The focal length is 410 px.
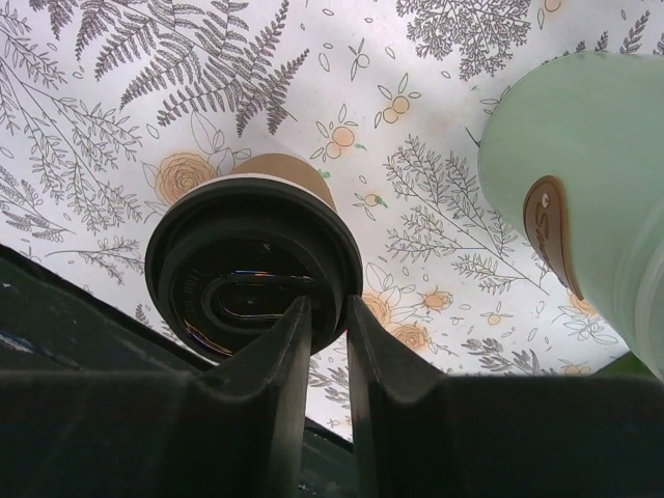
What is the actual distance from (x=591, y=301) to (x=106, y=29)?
261mm

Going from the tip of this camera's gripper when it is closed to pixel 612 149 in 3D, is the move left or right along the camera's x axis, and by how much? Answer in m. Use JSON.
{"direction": "right", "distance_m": 0.098}

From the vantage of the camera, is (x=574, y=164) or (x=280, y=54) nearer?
(x=574, y=164)

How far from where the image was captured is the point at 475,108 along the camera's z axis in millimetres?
230

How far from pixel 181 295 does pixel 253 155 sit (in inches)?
4.49

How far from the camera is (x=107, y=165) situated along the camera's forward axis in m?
0.243

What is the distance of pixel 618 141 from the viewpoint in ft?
0.456

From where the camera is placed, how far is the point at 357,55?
0.712 feet

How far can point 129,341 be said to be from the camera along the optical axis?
0.308m

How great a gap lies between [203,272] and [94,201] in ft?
0.493

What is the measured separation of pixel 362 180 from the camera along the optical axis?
249 millimetres

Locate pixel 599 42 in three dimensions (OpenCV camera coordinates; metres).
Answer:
(0.142, -0.113, 0.215)

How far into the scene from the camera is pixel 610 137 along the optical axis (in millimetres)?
143

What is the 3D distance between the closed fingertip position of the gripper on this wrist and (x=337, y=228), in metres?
0.029

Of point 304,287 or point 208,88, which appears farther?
point 208,88

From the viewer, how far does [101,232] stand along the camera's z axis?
0.263 metres

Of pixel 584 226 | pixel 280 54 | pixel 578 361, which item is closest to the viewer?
pixel 584 226

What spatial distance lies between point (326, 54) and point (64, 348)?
28.5cm

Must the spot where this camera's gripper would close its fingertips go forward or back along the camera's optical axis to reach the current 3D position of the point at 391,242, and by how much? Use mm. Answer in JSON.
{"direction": "forward", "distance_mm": 119}

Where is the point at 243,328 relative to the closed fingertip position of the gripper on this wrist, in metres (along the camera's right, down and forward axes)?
(-0.034, 0.011, 0.014)

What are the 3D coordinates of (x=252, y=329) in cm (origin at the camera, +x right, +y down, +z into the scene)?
(-3.2, 3.0, 16.4)

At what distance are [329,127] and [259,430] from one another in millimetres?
207

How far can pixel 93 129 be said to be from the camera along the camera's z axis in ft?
0.765

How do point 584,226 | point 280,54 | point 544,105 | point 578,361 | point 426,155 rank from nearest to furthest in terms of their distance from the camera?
point 584,226
point 544,105
point 280,54
point 426,155
point 578,361

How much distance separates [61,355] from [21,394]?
34.1cm

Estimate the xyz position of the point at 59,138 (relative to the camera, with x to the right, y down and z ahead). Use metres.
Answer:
(-0.159, -0.067, 0.235)

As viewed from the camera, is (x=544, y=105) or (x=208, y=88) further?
(x=208, y=88)
